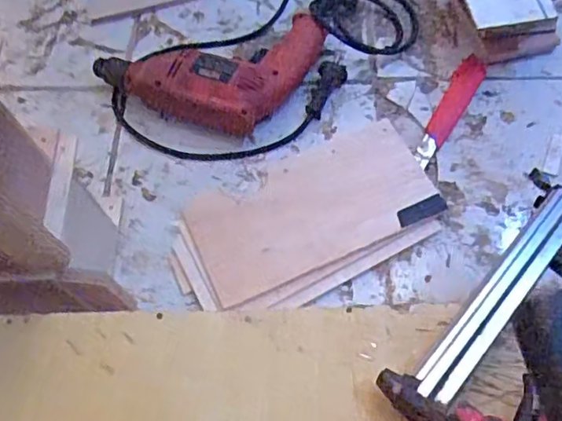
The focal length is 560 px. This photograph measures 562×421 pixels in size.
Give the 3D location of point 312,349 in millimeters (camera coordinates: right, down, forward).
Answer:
(22, 98, 397)

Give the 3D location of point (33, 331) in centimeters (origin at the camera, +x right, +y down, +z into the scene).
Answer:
(-17.8, 8.7, 41.6)

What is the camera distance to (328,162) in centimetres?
60.9

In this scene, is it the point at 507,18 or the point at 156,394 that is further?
the point at 507,18

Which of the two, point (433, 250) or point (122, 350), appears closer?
point (122, 350)

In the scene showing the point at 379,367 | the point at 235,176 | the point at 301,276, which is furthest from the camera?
the point at 235,176

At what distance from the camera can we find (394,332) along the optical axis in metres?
0.398

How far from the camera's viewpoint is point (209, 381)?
1.304 ft

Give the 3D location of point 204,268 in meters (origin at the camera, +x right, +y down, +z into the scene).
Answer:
(-0.076, 0.058, 0.571)

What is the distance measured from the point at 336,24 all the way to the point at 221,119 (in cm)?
18.7

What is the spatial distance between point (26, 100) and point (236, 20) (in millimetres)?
274

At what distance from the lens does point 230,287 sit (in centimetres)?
55.9

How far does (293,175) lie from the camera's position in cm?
60.0

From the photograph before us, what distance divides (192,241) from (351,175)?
0.589 feet

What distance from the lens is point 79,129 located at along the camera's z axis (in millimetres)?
669

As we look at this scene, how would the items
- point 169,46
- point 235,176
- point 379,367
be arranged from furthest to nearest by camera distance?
point 169,46, point 235,176, point 379,367

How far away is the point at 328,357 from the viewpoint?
394 millimetres

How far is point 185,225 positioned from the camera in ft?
1.936

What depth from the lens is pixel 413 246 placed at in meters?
0.564

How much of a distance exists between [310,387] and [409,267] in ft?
0.700

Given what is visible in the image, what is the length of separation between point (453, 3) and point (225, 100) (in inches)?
12.98

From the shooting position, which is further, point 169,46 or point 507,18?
point 169,46

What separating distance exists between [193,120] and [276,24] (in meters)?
0.182
